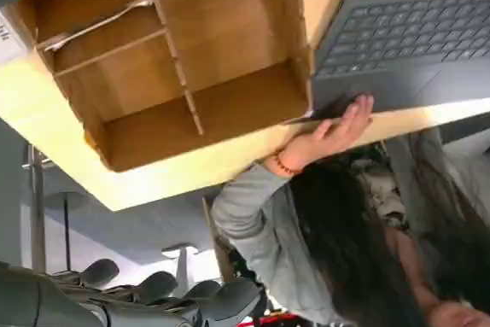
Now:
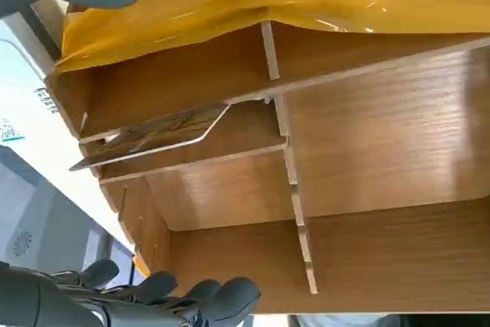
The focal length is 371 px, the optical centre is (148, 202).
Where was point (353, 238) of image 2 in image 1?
[220, 97]
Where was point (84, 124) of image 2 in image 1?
[37, 33]
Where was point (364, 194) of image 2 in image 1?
[221, 67]
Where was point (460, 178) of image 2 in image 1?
[270, 46]
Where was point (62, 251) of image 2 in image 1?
out of view
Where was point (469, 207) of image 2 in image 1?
[279, 66]
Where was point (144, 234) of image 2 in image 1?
[86, 118]
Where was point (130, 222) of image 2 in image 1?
[76, 107]
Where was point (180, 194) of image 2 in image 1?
[106, 89]
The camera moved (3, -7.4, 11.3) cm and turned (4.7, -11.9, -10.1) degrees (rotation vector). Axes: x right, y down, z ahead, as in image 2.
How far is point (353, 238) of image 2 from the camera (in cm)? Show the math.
Match in image 1: (220, 97)
Lens distortion: small
With the camera's turn undone = (220, 97) rotated by (-4.7, 11.9, 10.1) degrees = (318, 145)
Disparity in y = 145 - 238 = -93 px
Pixels from centre = 145 - 202 = -57 px
Depth = (focal length · move down - pixels from centre · move ahead) / disparity = (371 · (-7.4) - (-57) · 11.3) / (-93) = (-2745.4 - (-644.1)) / (-93) = -2101.3 / (-93) = 22.6 cm
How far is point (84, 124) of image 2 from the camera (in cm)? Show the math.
Match in image 1: (37, 33)
Lens distortion: small
With the camera's turn undone = (37, 33) rotated by (-4.7, 11.9, 10.1) degrees = (145, 64)
Disparity in x = 145 - 84 = 61 px
Pixels from centre = 145 - 148 = -3 px
Depth = (focal length · move right - pixels from centre · move ahead) / disparity = (371 · 3 - (-3) · 11.3) / 61 = (1113 - (-33.9)) / 61 = 1146.9 / 61 = 18.8 cm
